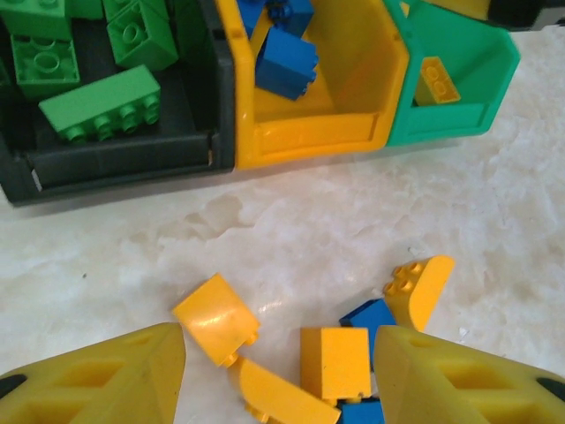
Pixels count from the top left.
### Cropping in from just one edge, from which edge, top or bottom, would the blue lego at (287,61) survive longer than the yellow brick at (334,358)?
bottom

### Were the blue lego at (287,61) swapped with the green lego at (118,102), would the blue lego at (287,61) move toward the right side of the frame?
no

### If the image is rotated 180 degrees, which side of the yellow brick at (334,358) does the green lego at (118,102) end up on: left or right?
right

